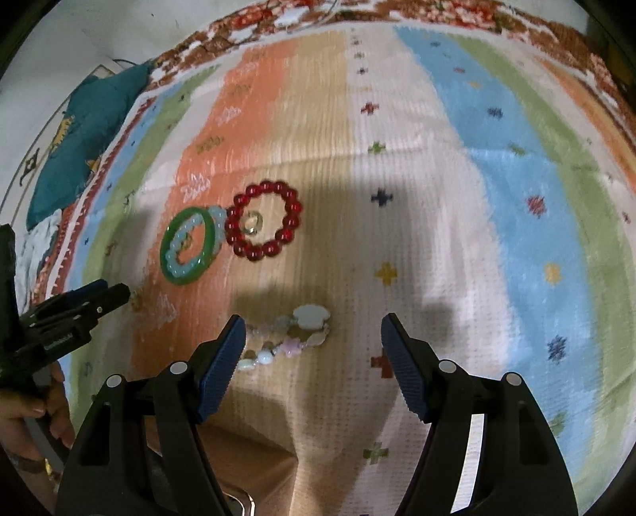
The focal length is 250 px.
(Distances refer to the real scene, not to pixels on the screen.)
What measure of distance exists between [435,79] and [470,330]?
0.964ft

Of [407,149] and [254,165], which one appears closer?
[407,149]

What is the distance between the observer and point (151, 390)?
64 mm

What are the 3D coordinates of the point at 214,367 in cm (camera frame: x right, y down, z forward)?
(-3.7, 3.9, 7.7)

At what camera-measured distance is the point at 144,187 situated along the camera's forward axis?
0.269 m

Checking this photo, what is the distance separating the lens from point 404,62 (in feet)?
0.806

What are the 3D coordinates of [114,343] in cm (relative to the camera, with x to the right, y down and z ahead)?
(-22.0, 9.1, 18.6)

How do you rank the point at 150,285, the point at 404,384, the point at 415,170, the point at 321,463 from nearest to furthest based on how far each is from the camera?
the point at 404,384, the point at 321,463, the point at 415,170, the point at 150,285

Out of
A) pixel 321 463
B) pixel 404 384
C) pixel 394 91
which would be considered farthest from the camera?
pixel 394 91

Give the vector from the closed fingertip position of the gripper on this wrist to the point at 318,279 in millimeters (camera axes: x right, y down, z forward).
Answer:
(0, -23, 36)

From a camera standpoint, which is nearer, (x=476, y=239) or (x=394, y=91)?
(x=476, y=239)

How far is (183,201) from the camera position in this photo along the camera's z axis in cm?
23.2

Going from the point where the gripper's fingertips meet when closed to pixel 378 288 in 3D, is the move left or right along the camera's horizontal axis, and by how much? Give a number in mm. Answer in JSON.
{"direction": "right", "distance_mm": 38}

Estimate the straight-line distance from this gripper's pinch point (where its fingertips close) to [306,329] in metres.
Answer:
0.027

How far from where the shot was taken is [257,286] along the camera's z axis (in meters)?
0.175

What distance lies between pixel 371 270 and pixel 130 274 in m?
0.251

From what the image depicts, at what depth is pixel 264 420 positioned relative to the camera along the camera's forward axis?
0.136 meters

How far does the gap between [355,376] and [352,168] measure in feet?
0.516

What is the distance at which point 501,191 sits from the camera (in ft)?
0.495

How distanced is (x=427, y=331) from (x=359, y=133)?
180 mm

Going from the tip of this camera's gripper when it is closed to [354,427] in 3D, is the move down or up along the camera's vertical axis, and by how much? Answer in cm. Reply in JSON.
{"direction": "down", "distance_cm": 6.5}

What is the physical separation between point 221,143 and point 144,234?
142mm

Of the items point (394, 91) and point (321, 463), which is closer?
point (321, 463)

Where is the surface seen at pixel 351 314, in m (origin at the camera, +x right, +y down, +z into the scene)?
(0.022, 0.034, 0.151)

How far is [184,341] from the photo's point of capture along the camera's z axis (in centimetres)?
17.1

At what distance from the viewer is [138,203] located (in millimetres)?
258

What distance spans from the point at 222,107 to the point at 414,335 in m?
0.378
